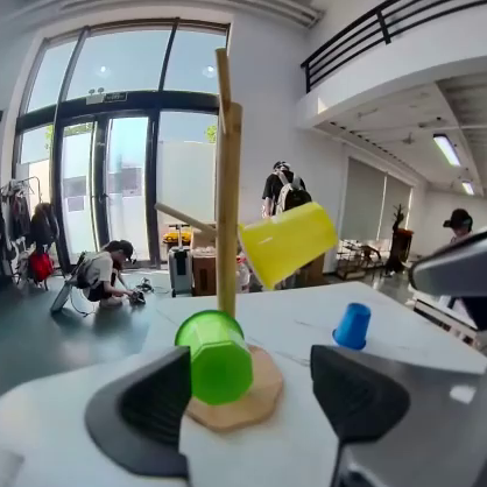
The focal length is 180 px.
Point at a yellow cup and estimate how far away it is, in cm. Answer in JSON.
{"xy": [282, 242], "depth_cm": 14.8}
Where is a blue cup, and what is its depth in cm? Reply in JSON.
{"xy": [350, 334], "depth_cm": 29.7}
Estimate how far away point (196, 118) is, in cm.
211.7
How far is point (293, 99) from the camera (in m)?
2.15
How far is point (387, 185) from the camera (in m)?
3.45
